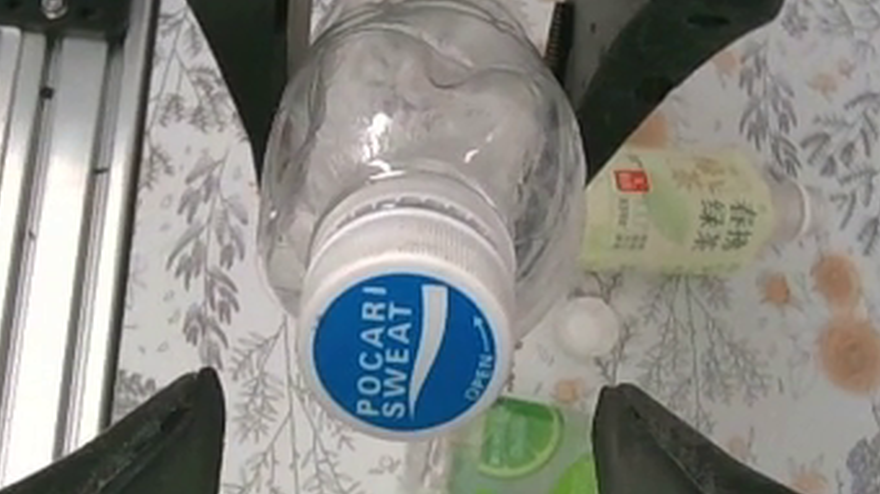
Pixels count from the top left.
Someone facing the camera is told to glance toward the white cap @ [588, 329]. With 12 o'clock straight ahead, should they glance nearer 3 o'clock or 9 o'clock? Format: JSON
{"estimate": "9 o'clock"}

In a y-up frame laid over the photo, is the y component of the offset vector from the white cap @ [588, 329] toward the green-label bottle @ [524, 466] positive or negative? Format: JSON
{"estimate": "negative"}

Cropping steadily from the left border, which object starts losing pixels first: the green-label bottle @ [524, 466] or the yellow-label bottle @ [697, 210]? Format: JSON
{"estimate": "the green-label bottle"}

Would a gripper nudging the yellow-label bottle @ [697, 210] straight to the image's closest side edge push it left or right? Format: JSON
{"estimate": "right"}

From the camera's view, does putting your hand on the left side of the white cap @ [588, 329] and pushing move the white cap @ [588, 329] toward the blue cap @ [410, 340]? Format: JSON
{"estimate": "no"}

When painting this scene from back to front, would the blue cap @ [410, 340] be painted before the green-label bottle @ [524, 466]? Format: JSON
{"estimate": "no"}

